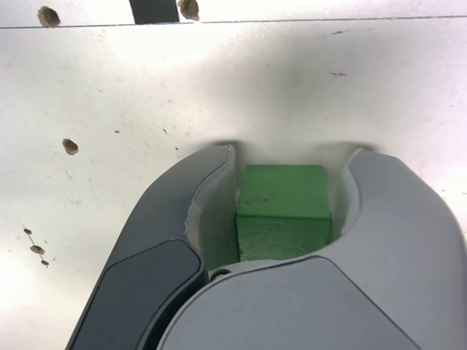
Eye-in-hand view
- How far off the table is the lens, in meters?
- 0.130 m
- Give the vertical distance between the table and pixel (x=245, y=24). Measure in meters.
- 0.000 m
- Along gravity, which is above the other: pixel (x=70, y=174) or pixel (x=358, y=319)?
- Pixel (x=358, y=319)
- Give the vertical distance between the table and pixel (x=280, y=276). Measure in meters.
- 0.091 m
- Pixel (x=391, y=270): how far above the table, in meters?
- 0.088 m
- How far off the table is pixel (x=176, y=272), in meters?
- 0.089 m
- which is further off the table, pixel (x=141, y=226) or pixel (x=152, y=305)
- Pixel (x=152, y=305)
